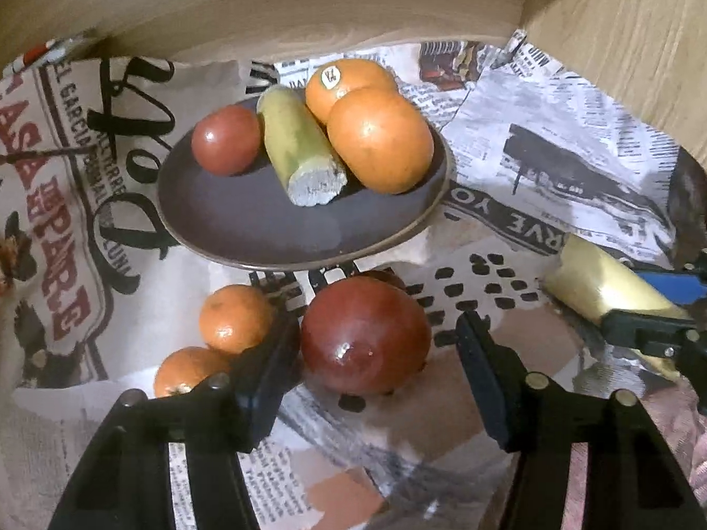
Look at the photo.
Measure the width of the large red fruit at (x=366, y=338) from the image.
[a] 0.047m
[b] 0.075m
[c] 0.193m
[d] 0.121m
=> a
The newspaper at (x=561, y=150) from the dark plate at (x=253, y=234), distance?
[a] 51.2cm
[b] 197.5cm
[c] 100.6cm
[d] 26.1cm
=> d
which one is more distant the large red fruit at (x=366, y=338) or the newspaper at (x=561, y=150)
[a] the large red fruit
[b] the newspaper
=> b
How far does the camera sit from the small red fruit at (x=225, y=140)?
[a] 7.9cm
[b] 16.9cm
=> b
